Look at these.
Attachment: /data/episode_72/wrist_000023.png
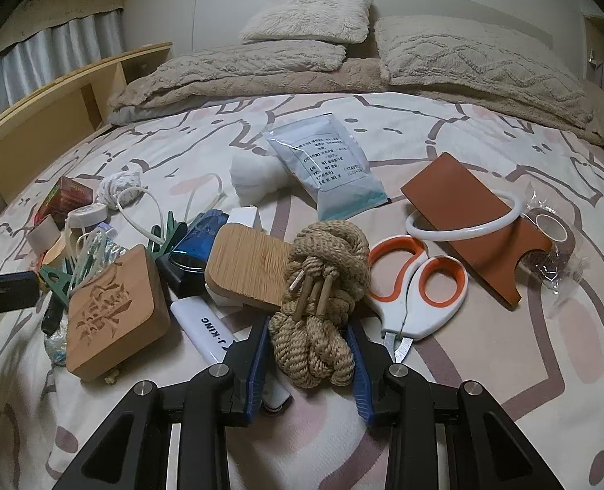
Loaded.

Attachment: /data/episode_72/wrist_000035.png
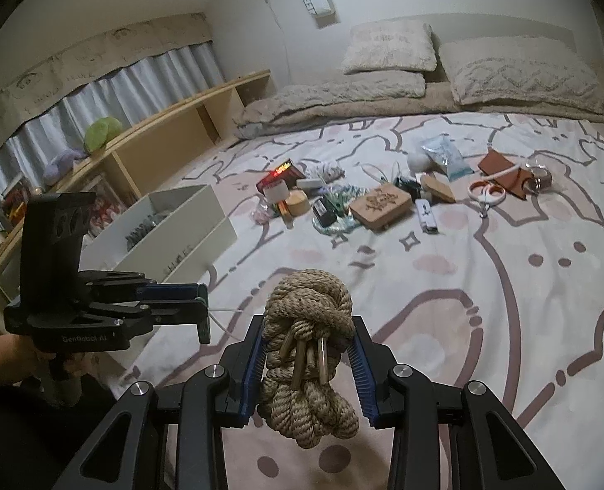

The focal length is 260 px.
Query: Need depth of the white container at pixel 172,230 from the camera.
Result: 34.8 cm.
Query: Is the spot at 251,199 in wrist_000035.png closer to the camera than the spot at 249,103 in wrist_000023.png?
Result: No.
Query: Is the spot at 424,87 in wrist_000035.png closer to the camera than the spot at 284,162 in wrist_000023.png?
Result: No.
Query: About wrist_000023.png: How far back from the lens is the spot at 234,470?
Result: 6.7 cm.
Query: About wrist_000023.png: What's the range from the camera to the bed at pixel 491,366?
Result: 8.4 cm.
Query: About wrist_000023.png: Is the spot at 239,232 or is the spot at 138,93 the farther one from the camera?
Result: The spot at 138,93.
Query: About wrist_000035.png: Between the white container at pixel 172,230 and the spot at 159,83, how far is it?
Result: 119.7 cm.
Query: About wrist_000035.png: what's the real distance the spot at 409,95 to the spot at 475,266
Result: 74.2 cm.
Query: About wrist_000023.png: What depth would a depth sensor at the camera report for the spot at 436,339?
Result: 10.3 cm.
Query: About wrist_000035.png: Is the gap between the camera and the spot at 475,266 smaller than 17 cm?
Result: No.
